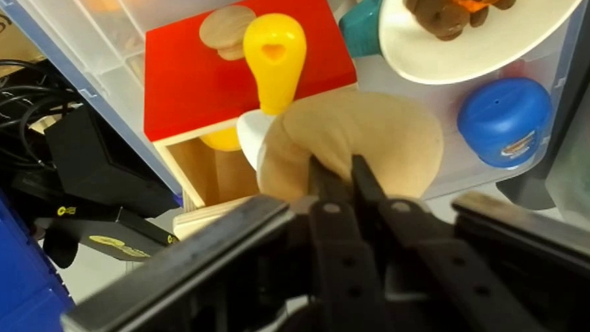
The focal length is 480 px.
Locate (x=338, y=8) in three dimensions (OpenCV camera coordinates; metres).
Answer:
(0.030, -0.107, 0.327)

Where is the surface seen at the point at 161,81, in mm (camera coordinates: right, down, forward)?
(-77, -48, 271)

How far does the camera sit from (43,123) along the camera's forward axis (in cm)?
50.9

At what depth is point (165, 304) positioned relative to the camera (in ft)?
0.291

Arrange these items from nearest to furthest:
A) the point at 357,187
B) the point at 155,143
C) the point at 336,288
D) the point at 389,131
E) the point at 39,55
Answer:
the point at 336,288
the point at 357,187
the point at 389,131
the point at 155,143
the point at 39,55

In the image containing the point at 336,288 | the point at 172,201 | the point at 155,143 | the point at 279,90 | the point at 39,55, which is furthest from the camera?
the point at 172,201

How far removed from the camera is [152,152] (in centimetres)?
41.8

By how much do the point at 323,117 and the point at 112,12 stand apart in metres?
0.189

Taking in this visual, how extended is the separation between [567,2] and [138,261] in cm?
69.4

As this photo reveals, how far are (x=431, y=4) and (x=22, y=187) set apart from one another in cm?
49.7

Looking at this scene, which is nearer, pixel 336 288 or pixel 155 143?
pixel 336 288

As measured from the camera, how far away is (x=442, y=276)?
93 mm

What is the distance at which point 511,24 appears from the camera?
1.049ft

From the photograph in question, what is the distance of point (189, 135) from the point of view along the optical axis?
0.826 ft

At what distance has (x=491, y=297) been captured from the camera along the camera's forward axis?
87 mm

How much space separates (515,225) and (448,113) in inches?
13.96

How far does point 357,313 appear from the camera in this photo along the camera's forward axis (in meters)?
0.081

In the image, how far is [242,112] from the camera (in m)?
0.248

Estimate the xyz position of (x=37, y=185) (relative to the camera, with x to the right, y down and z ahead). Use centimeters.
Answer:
(-31.1, 2.4, 56.4)

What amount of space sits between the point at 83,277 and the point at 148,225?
24.4 cm

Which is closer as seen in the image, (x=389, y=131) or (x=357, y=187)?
(x=357, y=187)

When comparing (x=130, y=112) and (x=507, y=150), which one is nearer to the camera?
(x=130, y=112)

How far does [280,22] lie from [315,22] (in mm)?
75
